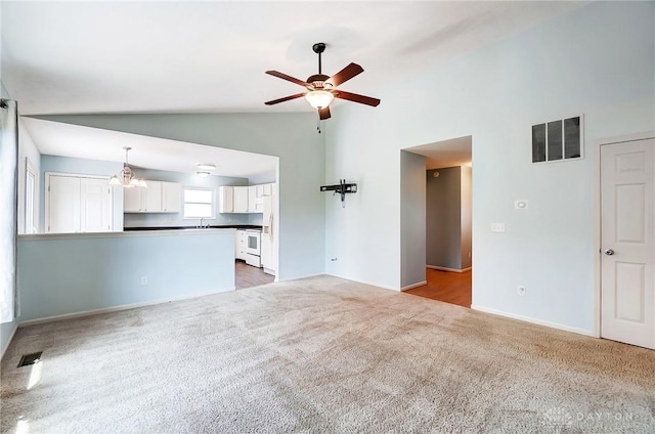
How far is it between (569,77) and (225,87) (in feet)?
13.4

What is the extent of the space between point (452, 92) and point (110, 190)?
7.14 meters

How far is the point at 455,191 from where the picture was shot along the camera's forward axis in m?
6.89

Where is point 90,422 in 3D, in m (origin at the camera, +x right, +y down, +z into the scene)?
(-1.50, 1.30, 1.84)

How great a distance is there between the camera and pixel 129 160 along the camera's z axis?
6273 mm

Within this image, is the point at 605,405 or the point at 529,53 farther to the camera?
the point at 529,53

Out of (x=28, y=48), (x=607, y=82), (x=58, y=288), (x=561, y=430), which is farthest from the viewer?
(x=58, y=288)

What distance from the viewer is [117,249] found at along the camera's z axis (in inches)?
157

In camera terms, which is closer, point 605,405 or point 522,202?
point 605,405

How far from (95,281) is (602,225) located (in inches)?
240

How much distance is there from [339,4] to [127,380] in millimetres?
3644

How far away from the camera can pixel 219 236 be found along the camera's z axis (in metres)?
4.92

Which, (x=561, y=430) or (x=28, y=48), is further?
(x=28, y=48)

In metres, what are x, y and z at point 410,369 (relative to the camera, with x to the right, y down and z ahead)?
(0.71, 1.29, 2.48)

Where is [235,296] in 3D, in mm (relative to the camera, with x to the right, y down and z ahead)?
(-1464, 1268, 4656)

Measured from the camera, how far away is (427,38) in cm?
353

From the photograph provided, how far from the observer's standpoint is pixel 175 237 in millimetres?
4480

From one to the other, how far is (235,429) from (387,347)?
1.60 metres

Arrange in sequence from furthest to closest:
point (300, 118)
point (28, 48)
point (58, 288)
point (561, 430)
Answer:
1. point (300, 118)
2. point (58, 288)
3. point (28, 48)
4. point (561, 430)

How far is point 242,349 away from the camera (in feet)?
9.32

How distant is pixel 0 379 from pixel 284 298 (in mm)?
2944

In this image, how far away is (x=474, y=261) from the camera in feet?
13.4

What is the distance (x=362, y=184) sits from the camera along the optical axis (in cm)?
558
